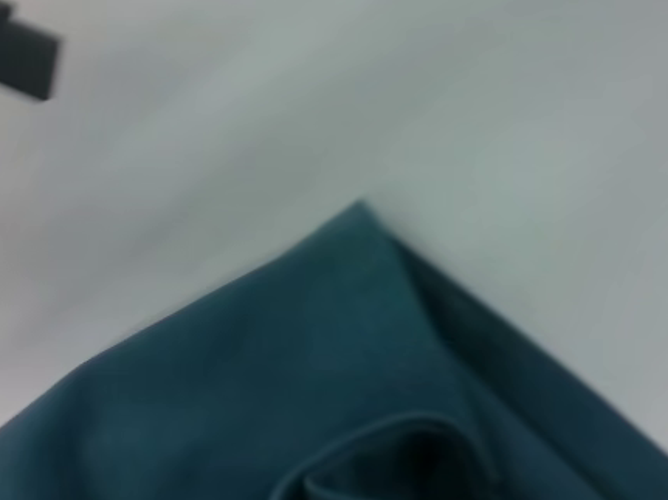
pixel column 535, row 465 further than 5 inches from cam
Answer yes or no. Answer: yes
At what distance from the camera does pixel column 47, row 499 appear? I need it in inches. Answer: ~11.8 inches
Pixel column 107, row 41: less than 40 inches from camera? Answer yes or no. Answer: yes
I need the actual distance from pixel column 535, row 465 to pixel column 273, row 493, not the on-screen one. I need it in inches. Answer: ~3.1 inches
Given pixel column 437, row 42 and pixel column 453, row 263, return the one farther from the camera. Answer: pixel column 437, row 42
